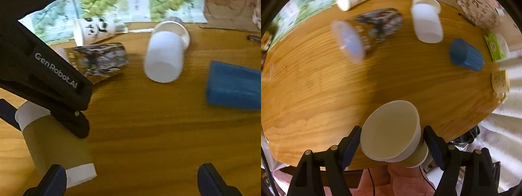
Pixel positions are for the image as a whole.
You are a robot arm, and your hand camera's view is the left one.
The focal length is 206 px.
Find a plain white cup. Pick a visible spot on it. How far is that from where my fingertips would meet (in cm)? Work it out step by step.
Where the fingertips would meet: pixel (134, 168), depth ≈ 12.9 cm
Plain white cup: pixel (164, 58), depth ≈ 31.0 cm
Ahead = object depth - fingertip depth = 31.0 - 12.9 = 18.1 cm
Right of the fingertips ≈ 4.8 cm
Down from the fingertips ≈ -11.9 cm
Straight-line distance = sqrt(ahead^2 + right^2 + down^2) = sqrt(18.1^2 + 4.8^2 + (-11.9)^2) = 22.2 cm
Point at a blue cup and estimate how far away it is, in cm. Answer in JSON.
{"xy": [238, 86], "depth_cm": 25.8}
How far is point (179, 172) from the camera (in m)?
0.24
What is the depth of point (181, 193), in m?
0.22
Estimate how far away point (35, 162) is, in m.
0.17
